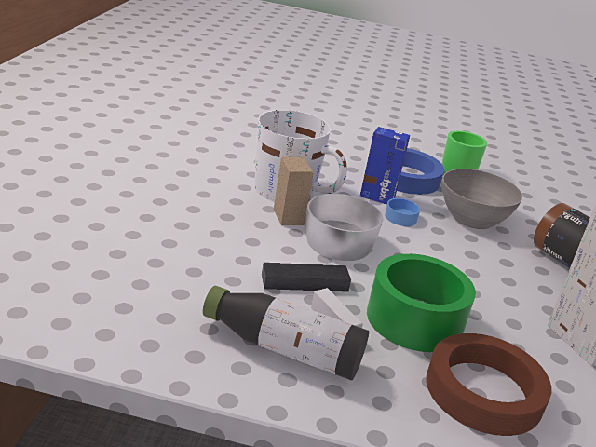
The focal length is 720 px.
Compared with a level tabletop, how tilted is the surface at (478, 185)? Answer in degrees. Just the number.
66
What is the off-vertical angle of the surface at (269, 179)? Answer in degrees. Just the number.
6
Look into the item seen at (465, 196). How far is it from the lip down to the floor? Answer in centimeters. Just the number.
4.0
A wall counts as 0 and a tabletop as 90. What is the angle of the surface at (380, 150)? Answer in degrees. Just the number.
0
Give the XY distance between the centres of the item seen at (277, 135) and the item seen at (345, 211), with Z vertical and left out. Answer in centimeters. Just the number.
13.4
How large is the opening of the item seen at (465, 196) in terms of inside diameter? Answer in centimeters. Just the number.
9.9
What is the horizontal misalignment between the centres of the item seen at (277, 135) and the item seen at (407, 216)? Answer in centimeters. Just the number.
15.3
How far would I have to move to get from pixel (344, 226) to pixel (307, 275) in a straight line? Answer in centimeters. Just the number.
13.2
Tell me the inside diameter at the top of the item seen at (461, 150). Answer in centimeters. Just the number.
4.7
